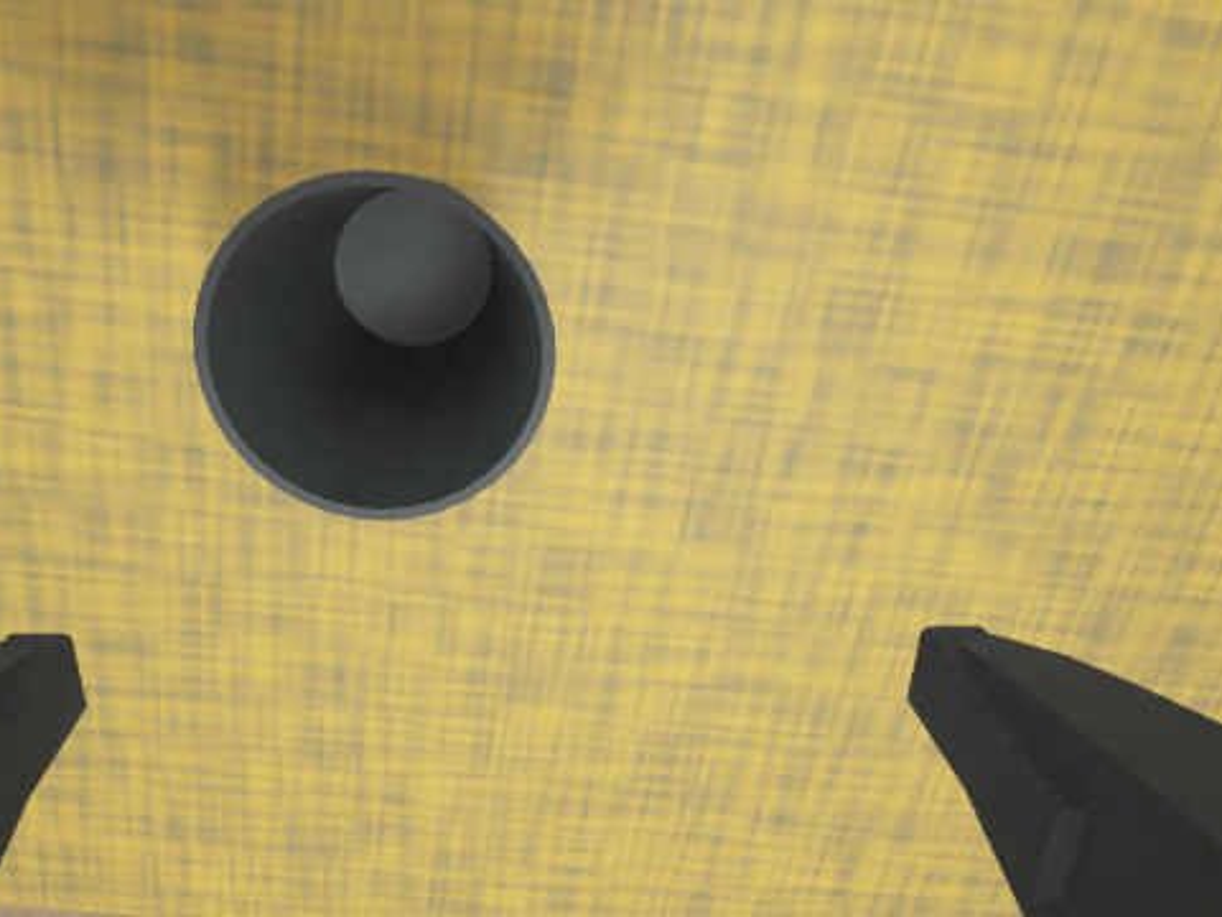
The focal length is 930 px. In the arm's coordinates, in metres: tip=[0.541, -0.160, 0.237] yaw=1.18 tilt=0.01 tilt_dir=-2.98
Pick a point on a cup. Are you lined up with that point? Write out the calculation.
Cup: at (375, 345)
Going straight down, the gripper lands at: (499, 328)
Offset right in the picture ≈ -0.040 m
Offset up in the picture ≈ -0.013 m
Picture right, in the arm's axes = (cos(yaw), sin(yaw)) = (cos(1.18), sin(1.18)) = (0.381, 0.925)
Picture up, in the arm's axes = (-sin(yaw), cos(yaw)) = (-0.925, 0.381)
Move = offset right · picture right + offset up · picture up = -0.040 · (0.381, 0.925) + (-0.013) · (-0.925, 0.381) = (-0.003, -0.042) m
New position = tip + move = (0.541, -0.160) + (-0.003, -0.042) = (0.538, -0.202) m
Distance to move = √((-0.003)² + (-0.042)²) = 0.042 m
Lined up (within 0.02 m)? 0.042 ≥ 0.02, so no
